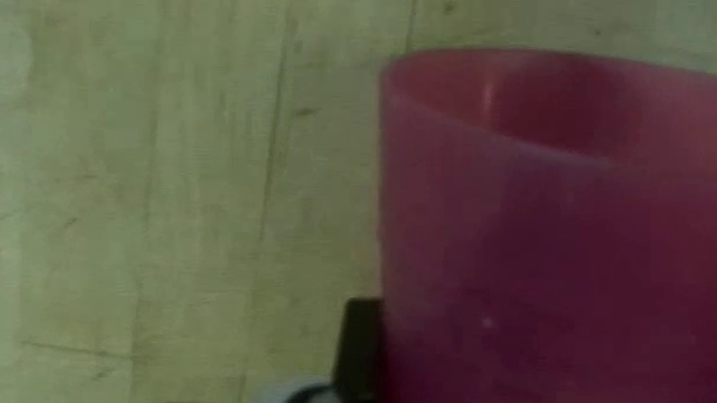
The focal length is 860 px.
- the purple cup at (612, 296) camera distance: 0.12 meters
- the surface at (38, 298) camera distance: 0.18 meters
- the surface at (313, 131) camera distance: 0.17 meters
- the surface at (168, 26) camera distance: 0.17 meters
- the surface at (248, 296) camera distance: 0.18 meters
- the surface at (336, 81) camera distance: 0.17 meters
